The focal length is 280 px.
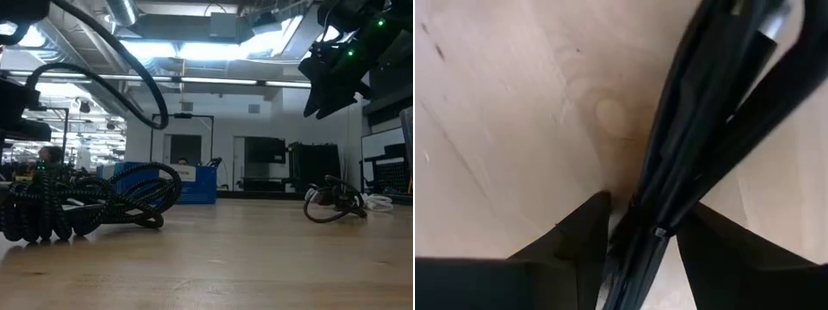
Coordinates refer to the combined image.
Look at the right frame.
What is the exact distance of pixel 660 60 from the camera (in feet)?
0.291

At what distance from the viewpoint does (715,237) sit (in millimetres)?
71

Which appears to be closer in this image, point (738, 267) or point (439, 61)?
point (738, 267)

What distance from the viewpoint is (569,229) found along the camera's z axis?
73 millimetres

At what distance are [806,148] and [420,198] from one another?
0.502 ft

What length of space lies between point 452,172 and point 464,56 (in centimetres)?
4.6

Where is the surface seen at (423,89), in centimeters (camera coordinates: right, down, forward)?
(-7.0, -2.3, 9.6)

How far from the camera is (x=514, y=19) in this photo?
0.088m

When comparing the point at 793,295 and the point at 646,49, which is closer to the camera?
the point at 793,295

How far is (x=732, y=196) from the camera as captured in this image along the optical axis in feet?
0.352

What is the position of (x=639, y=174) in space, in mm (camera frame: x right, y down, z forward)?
(6, 7, 104)

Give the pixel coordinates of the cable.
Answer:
[661, 207]

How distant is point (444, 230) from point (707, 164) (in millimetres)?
115

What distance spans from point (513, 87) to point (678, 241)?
7.9 centimetres

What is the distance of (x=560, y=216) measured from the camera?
4.43 inches

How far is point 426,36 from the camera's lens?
8.9 cm

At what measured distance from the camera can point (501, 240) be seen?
120mm
